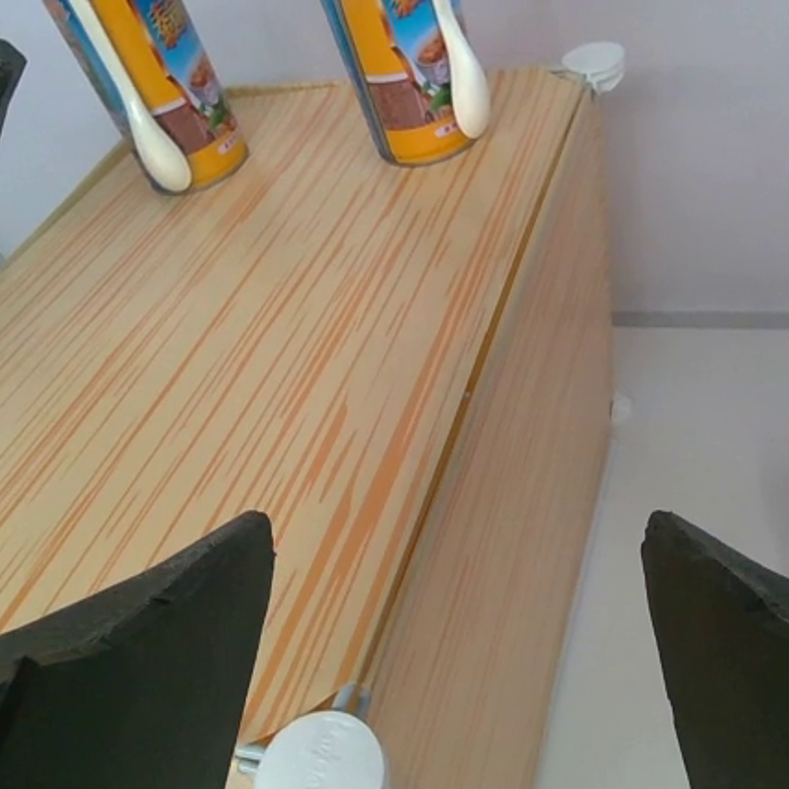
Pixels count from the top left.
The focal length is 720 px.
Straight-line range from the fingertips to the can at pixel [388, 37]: 29 cm.
